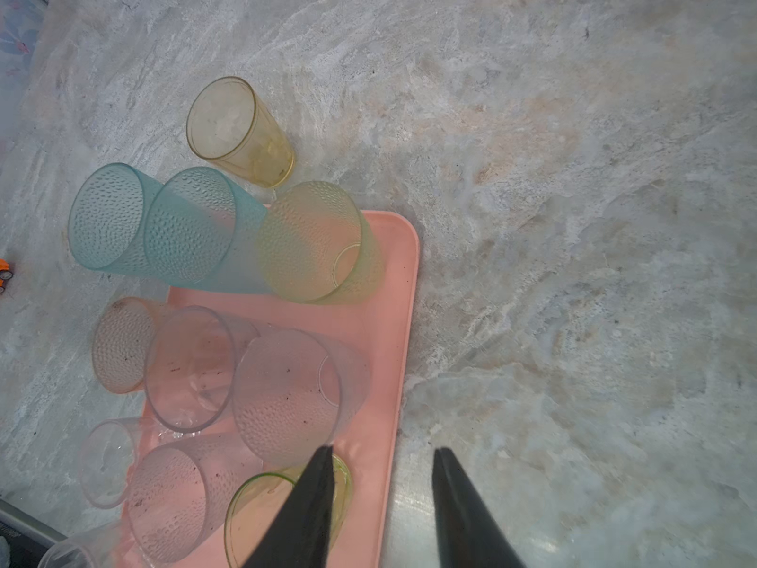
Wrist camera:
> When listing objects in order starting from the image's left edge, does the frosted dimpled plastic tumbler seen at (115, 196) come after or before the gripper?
before
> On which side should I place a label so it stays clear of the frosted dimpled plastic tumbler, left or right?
right
